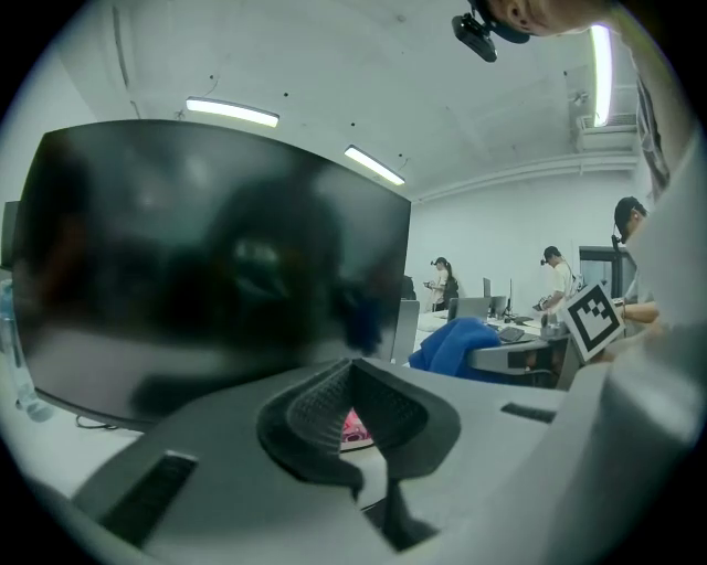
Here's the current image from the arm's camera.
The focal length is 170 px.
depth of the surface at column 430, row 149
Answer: Looks like 239.8 centimeters.
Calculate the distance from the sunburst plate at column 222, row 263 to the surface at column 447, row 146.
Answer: I don't see the sunburst plate anywhere in the frame.
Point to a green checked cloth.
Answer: I don't see the green checked cloth anywhere in the frame.
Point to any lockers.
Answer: I can't tell, because I don't see any lockers.
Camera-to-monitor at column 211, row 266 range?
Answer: Somewhere near 12.7 centimeters.
